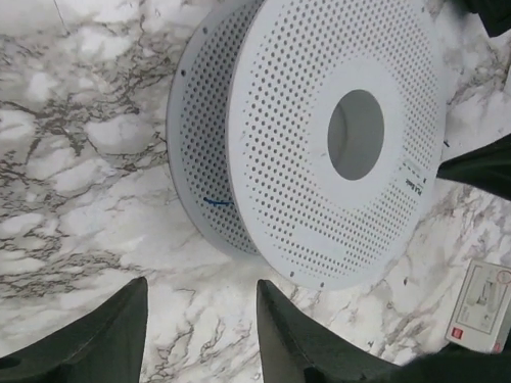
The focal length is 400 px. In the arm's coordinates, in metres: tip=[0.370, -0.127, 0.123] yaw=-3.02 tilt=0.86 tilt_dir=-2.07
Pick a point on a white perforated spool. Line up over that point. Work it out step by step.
White perforated spool: at (329, 230)
Spot straight below the gripper: (103, 236)
Offset right in the picture ≈ 0.119 m
Offset up in the picture ≈ 0.002 m
Picture right, in the arm's axes = (cos(yaw), sin(yaw)) = (cos(-3.02), sin(-3.02)) = (-0.993, -0.121)
Picture up, in the arm's axes = (-sin(yaw), cos(yaw)) = (0.121, -0.993)
Move = offset right * picture right + offset up * picture up = 0.119 * (-0.993, -0.121) + 0.002 * (0.121, -0.993) = (-0.118, -0.016) m
New position = tip + move = (0.370, -0.127) + (-0.118, -0.016) = (0.252, -0.143) m
Length of the move = sqrt((-0.118)^2 + (-0.016)^2) = 0.119 m
Lined up before the move (within 0.02 m)? 0.119 >= 0.02, so no
